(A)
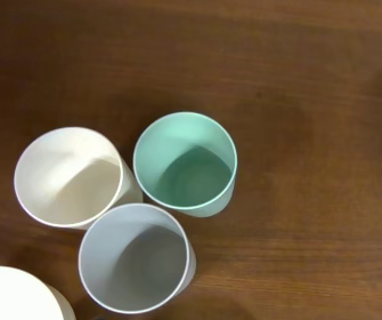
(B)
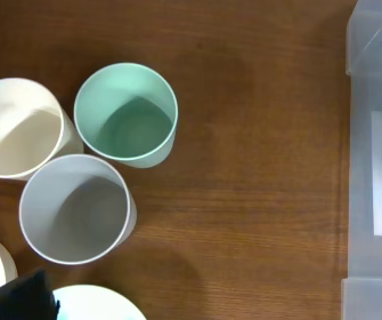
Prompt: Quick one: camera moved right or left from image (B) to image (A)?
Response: Left

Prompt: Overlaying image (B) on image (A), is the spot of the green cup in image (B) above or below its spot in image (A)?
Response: Above

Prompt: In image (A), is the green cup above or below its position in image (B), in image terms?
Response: Below

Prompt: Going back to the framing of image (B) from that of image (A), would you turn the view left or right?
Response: Right

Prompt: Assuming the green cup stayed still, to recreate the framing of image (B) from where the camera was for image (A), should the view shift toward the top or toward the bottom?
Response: Toward the bottom

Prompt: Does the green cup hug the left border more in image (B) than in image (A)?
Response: Yes

